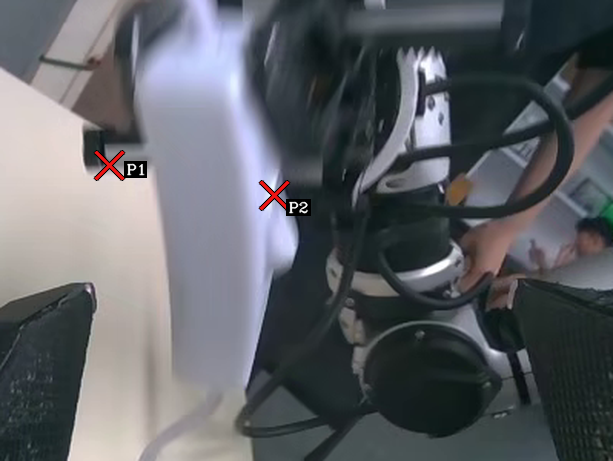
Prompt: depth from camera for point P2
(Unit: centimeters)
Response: about 7.5 cm

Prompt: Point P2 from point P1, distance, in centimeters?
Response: about 9.9 cm

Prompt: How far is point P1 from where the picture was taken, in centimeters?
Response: about 16.0 cm

